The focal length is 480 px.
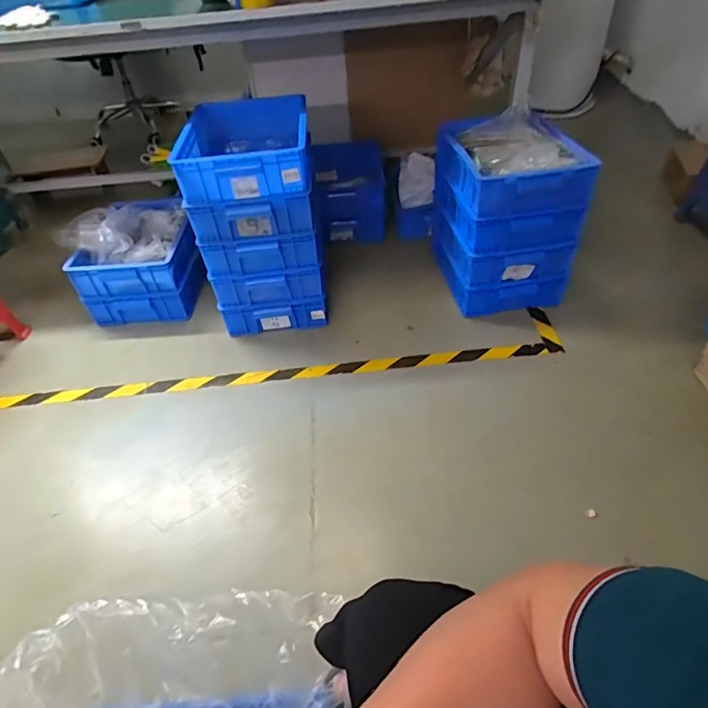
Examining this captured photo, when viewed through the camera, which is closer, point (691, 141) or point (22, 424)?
point (22, 424)

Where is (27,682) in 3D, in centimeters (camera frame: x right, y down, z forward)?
(-36.8, 37.0, 54.5)

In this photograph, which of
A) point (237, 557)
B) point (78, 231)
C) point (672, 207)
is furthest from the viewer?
point (672, 207)

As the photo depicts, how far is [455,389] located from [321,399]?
318mm

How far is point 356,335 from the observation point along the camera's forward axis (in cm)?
134.6

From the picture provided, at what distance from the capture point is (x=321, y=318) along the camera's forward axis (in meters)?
1.361

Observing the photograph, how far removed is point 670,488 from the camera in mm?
977

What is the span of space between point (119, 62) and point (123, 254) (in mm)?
1563

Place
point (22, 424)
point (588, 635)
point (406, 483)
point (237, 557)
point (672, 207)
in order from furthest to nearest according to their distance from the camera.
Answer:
point (672, 207) > point (22, 424) > point (406, 483) > point (237, 557) > point (588, 635)

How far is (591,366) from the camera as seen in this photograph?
1.149m

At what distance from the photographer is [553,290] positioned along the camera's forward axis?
130.6 centimetres

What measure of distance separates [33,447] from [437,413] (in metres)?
0.963

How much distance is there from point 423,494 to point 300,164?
0.773 meters

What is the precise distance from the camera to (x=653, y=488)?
39.01 inches

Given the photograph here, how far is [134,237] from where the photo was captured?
4.676 feet

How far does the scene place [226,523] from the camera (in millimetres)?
983

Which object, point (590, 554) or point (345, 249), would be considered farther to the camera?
point (345, 249)

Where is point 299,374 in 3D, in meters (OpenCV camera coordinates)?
(-0.142, 0.053, 1.265)

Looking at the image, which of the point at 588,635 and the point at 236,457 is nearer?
the point at 588,635

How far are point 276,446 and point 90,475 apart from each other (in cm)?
42.2

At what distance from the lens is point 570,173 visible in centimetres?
107.0

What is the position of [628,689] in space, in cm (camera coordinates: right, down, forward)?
(14.7, 18.0, 25.9)

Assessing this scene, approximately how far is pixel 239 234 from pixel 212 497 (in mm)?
609
